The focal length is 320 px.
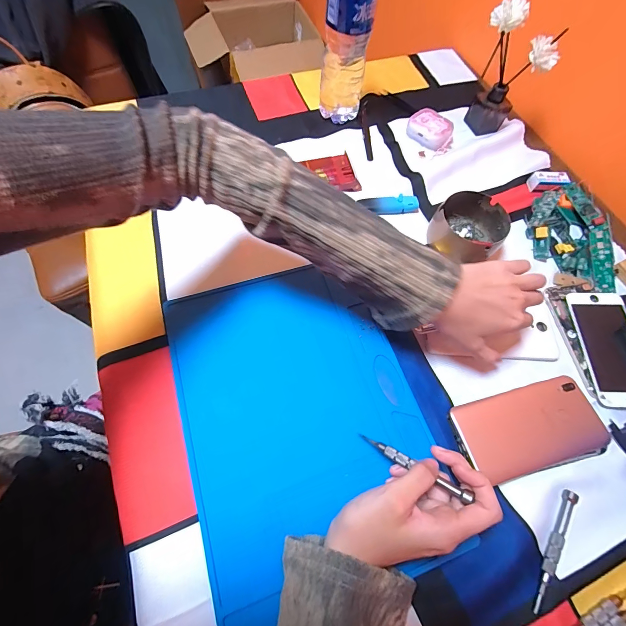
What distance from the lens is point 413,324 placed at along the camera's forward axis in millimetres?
291

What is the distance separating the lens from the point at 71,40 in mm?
692

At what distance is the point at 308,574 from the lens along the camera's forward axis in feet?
0.779

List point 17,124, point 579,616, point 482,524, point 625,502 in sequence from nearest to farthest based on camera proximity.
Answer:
point 17,124
point 482,524
point 579,616
point 625,502

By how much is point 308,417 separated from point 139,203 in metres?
0.246

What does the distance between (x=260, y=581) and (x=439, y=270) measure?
0.296m

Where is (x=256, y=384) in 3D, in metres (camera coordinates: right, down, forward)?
(-0.062, 0.078, 0.346)

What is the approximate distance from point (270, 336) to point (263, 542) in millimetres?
193

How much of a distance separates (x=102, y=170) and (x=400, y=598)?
362 millimetres

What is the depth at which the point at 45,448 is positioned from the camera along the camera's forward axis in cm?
37.7

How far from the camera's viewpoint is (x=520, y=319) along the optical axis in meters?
0.283

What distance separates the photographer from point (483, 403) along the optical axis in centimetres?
33.0

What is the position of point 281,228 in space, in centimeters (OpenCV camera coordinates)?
(-2.5, -6.8, 25.6)

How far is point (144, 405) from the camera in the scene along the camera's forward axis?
31.8 centimetres

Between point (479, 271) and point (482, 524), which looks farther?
point (479, 271)

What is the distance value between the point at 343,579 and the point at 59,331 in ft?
4.495

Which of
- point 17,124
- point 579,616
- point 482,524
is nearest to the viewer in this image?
point 17,124

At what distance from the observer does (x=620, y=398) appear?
33.7cm

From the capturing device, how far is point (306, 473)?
0.300m

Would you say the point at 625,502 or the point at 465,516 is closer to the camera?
the point at 465,516

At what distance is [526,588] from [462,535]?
0.120 metres

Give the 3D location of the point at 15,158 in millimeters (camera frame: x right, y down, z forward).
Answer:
(-155, -80, 164)
